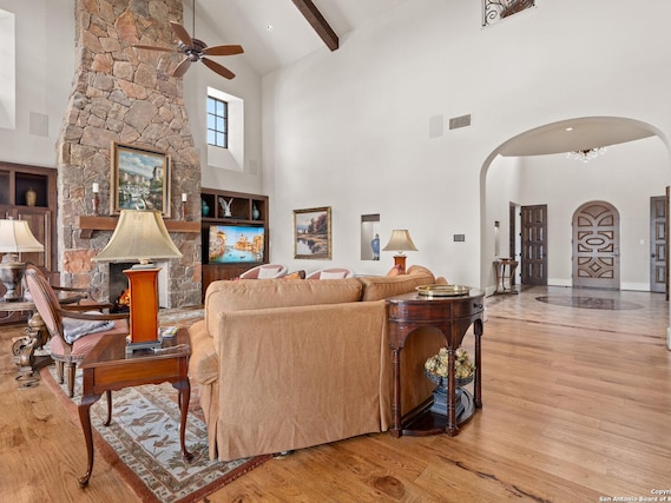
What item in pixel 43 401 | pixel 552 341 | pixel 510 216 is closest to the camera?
pixel 43 401

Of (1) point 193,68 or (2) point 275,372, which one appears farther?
(1) point 193,68

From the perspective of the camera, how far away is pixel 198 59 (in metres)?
4.96

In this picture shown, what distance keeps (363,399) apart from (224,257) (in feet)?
20.7

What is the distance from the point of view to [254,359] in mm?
1803

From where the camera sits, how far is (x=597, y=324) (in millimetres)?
5280

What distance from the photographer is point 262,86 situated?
897cm

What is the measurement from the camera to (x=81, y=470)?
1.80 m

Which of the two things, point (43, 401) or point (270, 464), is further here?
point (43, 401)

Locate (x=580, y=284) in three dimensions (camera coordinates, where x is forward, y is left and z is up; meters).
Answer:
(10.05, -6.77, -0.91)

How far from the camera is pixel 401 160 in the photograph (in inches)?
262

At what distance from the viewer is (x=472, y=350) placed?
394 cm

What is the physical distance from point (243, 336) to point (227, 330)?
0.29ft

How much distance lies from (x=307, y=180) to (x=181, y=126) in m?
2.84

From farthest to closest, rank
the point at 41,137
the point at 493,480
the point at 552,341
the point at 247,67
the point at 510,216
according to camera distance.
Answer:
the point at 510,216 > the point at 247,67 > the point at 41,137 > the point at 552,341 > the point at 493,480

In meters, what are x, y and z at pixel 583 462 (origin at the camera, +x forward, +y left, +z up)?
(1.94, -1.32, -1.13)

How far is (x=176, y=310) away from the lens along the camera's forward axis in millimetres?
6446

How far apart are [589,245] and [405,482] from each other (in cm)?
1067

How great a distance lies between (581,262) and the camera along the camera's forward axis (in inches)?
398

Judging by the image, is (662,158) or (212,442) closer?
(212,442)

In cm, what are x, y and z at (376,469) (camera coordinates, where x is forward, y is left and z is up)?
(184, -21, -113)

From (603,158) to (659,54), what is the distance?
6.28 meters

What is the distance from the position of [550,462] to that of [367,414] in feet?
3.24
